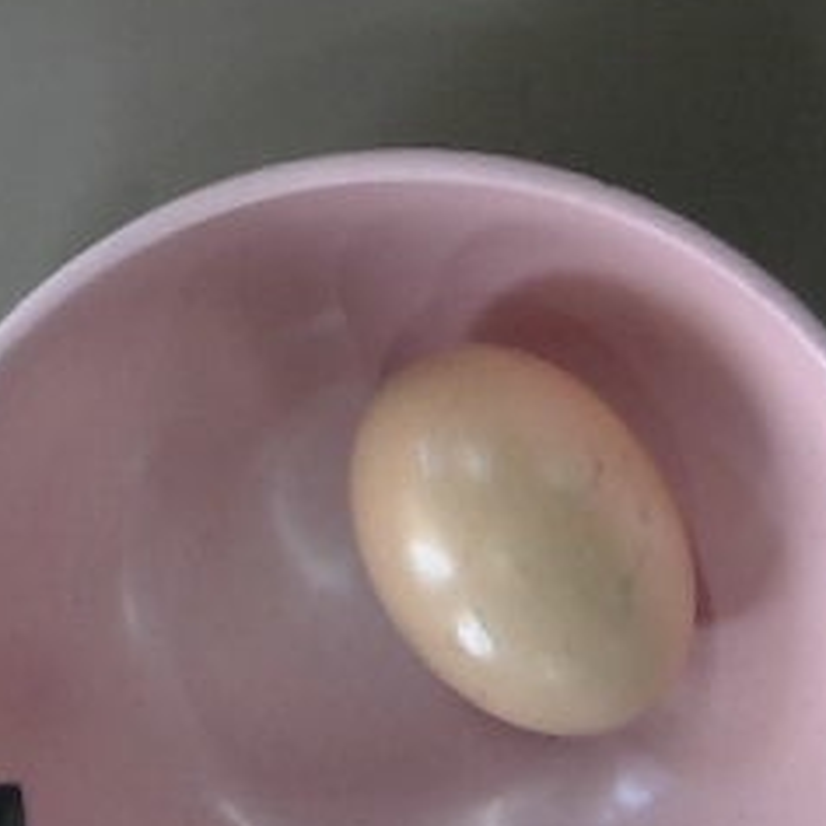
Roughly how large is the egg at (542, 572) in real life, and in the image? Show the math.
Actual size ≈ 5.6 cm
Edge pixels: (406, 367), (639, 717)
Size in the image = √((639 − 406)² + (717 − 367)²) = 420 px
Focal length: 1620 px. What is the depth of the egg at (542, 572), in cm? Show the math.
Depth = focal length × actual size / size in the image = 1620 × 5.6 / 420 = 21.6 cm
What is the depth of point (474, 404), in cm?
21.7
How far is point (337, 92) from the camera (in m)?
0.24
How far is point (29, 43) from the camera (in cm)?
23.8
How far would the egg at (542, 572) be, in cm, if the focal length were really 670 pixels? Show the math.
Depth = focal length × actual size / size in the image = 670 × 5.6 / 420 = 8.9 cm
